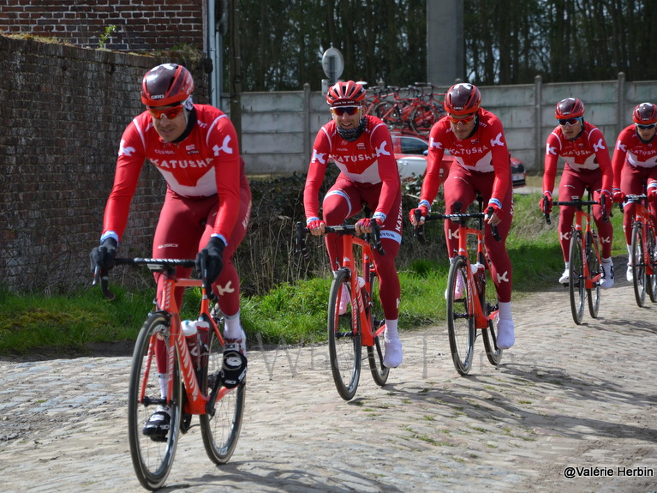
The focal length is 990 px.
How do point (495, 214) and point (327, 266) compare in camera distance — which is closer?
point (495, 214)

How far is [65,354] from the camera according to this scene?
9.42 m

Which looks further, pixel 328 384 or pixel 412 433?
pixel 328 384

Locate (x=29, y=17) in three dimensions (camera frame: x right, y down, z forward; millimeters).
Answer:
(-4752, -3636, 15799)

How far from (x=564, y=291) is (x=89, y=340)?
23.0ft

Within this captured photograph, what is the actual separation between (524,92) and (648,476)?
1137 inches

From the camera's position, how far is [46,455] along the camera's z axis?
6020 millimetres

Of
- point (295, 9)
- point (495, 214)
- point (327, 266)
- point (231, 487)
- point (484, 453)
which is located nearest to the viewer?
point (231, 487)

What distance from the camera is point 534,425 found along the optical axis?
22.2 ft

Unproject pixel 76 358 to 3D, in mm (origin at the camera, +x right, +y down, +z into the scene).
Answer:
(-2315, 1031, 9134)

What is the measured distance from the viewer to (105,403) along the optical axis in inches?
295

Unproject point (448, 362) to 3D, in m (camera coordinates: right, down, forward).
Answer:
(1.07, 1.03, 8.84)

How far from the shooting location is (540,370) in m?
8.46

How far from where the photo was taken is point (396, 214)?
7.59 m

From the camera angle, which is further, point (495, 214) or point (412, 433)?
point (495, 214)

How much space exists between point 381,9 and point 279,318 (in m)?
36.6

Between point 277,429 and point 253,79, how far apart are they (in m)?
40.7

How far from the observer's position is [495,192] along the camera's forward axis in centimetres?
796

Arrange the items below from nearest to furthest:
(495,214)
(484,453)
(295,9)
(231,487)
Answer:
1. (231,487)
2. (484,453)
3. (495,214)
4. (295,9)

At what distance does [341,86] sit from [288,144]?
26872 mm

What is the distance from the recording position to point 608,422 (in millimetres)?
6929

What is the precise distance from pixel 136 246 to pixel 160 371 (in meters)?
8.71

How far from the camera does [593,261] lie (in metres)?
11.2
